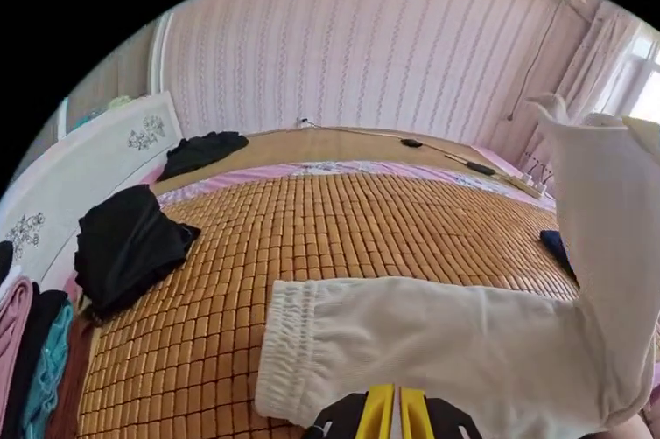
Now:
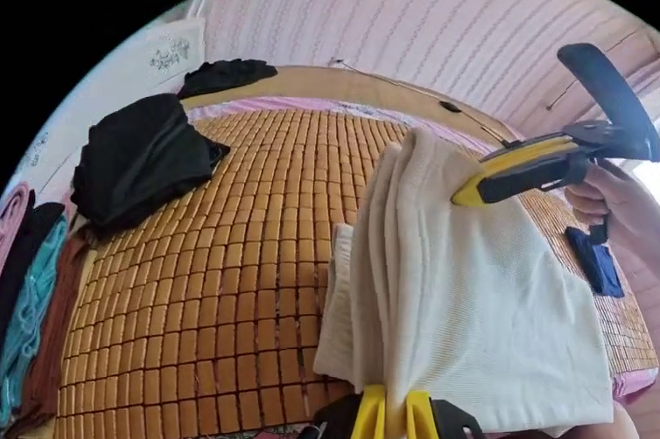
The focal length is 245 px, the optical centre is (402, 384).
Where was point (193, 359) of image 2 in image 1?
[172, 415]
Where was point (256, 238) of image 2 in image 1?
[219, 309]
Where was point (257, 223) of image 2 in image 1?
[220, 296]
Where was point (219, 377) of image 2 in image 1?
[190, 429]
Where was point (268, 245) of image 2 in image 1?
[227, 314]
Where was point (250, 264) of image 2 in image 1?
[213, 333]
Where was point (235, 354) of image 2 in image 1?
[200, 410]
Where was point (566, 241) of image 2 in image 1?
[542, 246]
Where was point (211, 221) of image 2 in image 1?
[186, 299]
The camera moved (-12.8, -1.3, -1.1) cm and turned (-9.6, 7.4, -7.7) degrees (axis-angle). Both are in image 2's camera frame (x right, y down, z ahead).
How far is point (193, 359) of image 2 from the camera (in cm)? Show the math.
In image 1: (172, 415)
Lens distortion: too large to triangulate
Depth ~ 24.0 cm
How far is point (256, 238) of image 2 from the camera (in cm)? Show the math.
In image 1: (219, 309)
Lens distortion: too large to triangulate
Depth ~ 29.7 cm
